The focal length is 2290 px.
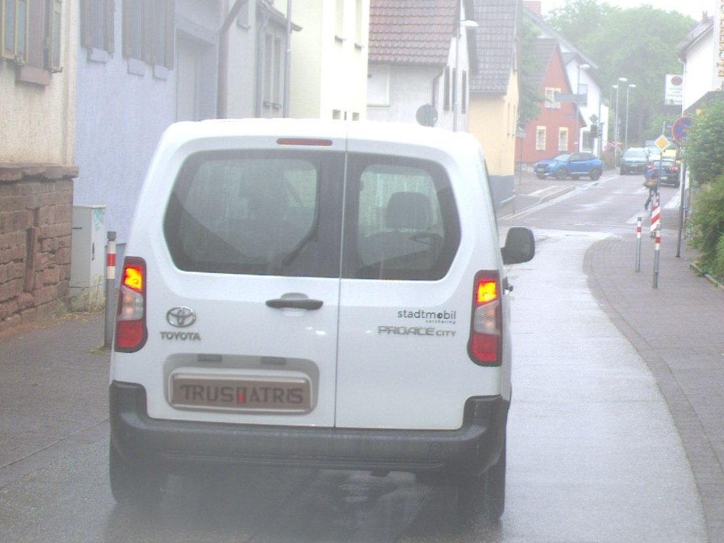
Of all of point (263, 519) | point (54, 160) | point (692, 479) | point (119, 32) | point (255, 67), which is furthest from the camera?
point (255, 67)

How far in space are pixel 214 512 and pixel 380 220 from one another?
1395mm

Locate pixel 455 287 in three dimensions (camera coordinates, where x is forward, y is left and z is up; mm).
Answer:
(9613, -391, -69)

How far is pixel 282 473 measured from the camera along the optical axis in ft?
31.4

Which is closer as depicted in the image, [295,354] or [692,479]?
[295,354]

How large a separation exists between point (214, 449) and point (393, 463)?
0.75 meters

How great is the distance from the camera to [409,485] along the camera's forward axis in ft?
31.2

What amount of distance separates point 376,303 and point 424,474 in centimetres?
73

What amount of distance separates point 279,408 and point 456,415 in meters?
0.74

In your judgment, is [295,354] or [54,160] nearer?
[295,354]

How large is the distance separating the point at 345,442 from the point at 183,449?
2.22ft

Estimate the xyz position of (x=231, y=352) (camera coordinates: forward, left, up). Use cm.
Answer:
(959, 54, -33)

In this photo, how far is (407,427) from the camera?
9594mm

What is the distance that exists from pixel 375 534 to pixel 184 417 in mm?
945

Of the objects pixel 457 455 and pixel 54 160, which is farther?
pixel 54 160

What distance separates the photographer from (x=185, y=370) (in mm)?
9623

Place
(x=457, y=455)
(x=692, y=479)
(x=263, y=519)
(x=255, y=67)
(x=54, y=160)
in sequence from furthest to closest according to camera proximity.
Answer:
1. (x=255, y=67)
2. (x=54, y=160)
3. (x=692, y=479)
4. (x=263, y=519)
5. (x=457, y=455)

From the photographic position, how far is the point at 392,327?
9561 mm

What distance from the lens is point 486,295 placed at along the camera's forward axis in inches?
379

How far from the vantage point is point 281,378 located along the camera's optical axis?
957 cm

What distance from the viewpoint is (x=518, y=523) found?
31.6 feet

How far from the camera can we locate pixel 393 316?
9549 mm

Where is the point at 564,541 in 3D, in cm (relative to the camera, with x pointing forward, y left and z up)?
(993, -88, -117)
